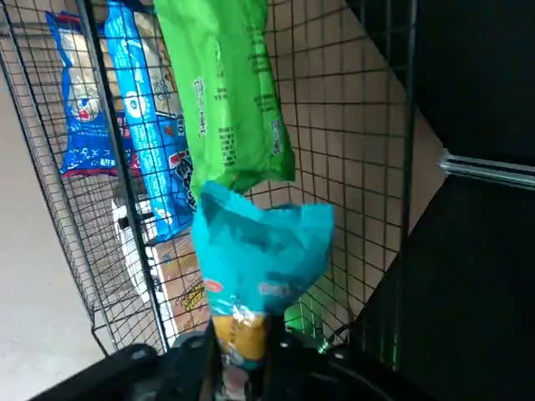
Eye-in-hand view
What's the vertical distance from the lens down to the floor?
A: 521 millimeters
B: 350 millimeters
A
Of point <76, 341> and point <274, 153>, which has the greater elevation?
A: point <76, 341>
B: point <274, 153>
B
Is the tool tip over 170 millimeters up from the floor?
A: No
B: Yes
B
